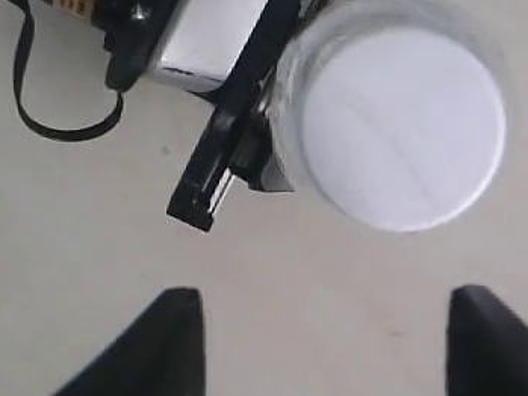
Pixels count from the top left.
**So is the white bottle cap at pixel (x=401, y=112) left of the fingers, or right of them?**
right

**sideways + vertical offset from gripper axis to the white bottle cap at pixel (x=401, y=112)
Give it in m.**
right by 0.015, then up by 0.026

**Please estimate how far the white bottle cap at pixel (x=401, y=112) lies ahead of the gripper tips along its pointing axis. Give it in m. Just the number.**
0.039

